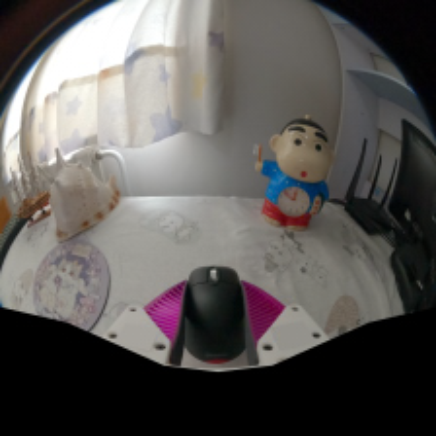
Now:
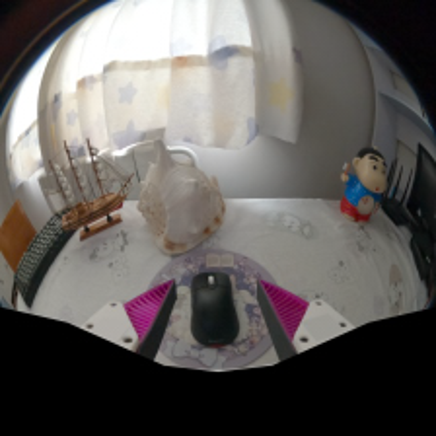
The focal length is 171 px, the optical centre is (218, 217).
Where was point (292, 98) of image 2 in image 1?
[207, 84]
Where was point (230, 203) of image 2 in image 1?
[125, 201]
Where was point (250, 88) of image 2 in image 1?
[154, 84]
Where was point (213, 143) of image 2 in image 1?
[128, 143]
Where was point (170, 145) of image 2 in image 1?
[101, 148]
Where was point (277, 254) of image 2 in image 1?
[129, 253]
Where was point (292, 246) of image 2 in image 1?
[151, 248]
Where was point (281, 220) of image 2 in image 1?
[159, 219]
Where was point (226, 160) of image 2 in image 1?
[154, 161]
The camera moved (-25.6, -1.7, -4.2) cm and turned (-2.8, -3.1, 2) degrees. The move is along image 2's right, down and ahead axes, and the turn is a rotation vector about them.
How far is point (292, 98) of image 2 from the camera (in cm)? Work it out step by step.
Match in image 1: (207, 84)
Lens distortion: too large to triangulate
Depth ≈ 39.1 cm
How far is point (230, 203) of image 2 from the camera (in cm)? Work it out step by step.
Match in image 1: (125, 201)
Lens distortion: too large to triangulate
Depth ≈ 44.7 cm
